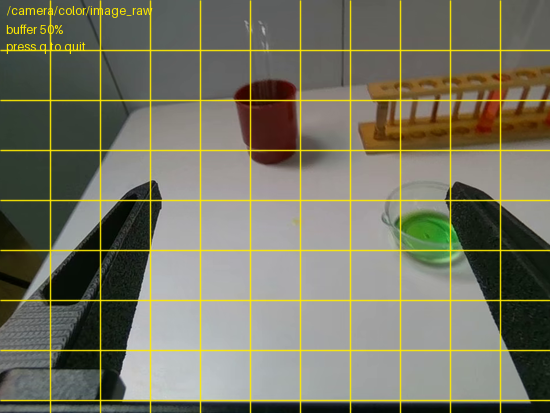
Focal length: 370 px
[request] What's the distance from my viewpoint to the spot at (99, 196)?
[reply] 48.8 cm
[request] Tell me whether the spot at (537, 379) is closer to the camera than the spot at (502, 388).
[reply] yes
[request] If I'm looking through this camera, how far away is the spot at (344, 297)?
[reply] 34.0 cm
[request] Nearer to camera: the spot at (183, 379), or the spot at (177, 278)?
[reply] the spot at (183, 379)
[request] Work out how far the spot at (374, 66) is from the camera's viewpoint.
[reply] 64.2 cm
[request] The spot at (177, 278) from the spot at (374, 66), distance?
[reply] 49.5 cm
